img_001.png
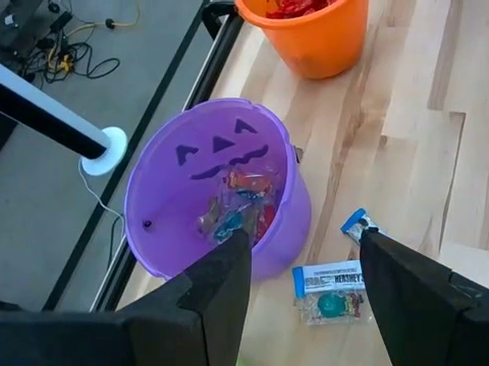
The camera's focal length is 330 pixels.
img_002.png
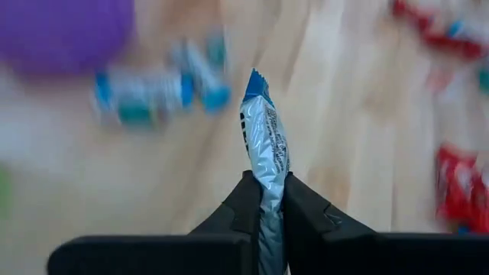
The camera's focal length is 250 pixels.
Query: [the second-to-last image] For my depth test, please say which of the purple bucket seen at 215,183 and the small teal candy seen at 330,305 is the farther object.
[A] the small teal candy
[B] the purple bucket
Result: [B]
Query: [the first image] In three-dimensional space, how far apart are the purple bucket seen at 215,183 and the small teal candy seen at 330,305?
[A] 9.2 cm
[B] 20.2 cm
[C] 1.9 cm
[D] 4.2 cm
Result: [B]
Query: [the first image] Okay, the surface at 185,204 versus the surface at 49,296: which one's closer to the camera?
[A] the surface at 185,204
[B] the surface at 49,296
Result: [A]
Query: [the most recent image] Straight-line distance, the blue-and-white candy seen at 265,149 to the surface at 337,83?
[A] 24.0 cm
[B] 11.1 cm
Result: [A]
